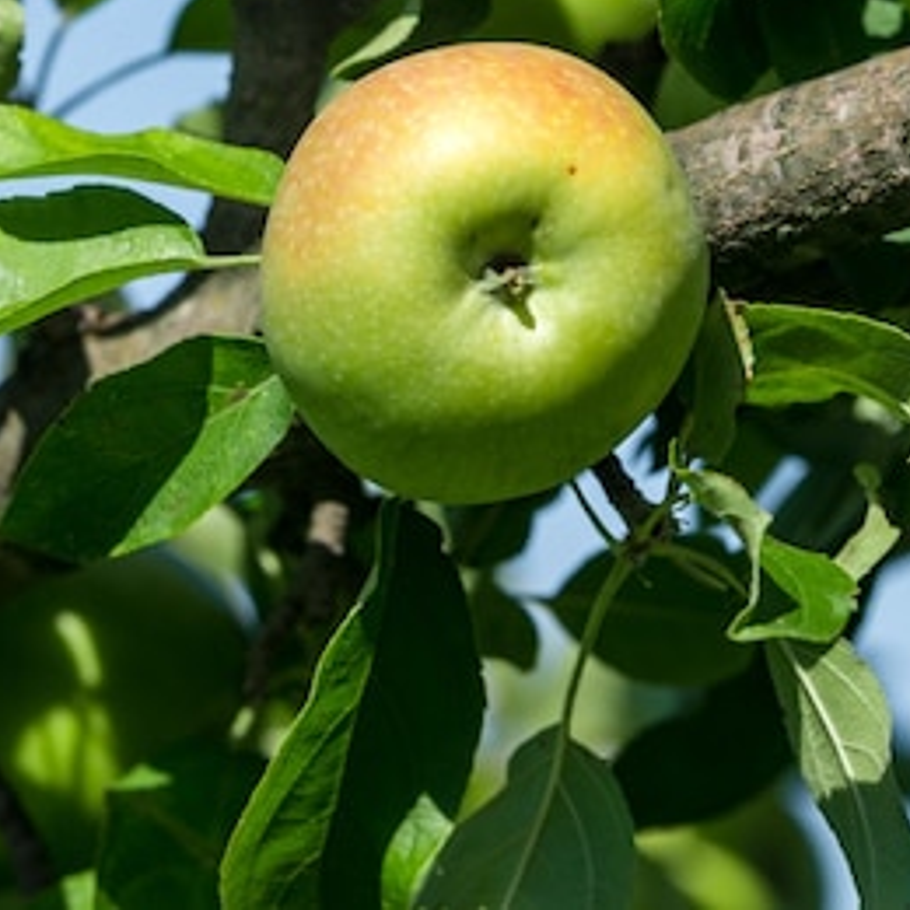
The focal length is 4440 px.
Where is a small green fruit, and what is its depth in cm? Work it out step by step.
Pixel: (481, 271)
Edges: (390, 488), (572, 57)
Apparent span = √((572 − 390)² + (488 − 57)²) = 468 px
Physical span ≈ 7.0 cm
Distance from the camera = focal length × physical span ÷ apparent span = 4440 × 7.0 ÷ 468 = 66.4 cm
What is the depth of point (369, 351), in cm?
66.8
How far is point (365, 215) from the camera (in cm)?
66.9
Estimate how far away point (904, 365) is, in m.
0.682
